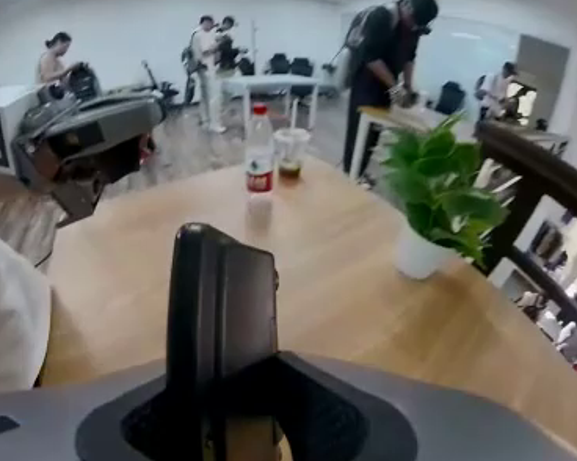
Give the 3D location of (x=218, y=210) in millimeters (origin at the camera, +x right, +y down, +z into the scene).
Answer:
(-157, -46, 524)

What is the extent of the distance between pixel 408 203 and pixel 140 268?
1.513 ft

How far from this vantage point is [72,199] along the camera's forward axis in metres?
0.17

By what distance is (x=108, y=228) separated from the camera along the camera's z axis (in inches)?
16.98

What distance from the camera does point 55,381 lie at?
192 millimetres

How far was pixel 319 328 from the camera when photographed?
0.33 m

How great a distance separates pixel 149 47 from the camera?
146.03 inches

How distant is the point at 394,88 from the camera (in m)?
1.69

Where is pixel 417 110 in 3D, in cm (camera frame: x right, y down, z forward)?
(120.0, -107.7, 197.2)

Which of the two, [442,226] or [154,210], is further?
[154,210]

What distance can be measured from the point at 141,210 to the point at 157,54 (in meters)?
5.50

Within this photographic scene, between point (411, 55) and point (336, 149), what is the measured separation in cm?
183.1

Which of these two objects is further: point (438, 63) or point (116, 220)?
point (438, 63)

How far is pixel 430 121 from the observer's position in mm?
1661

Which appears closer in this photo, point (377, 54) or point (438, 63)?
point (377, 54)

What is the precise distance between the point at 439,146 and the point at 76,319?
2.054 ft

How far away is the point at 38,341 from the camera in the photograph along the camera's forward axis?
0.685 ft

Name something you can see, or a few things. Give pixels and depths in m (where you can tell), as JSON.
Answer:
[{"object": "calculator", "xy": [223, 342]}, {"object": "tabletop", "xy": [367, 295], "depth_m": 0.392}]
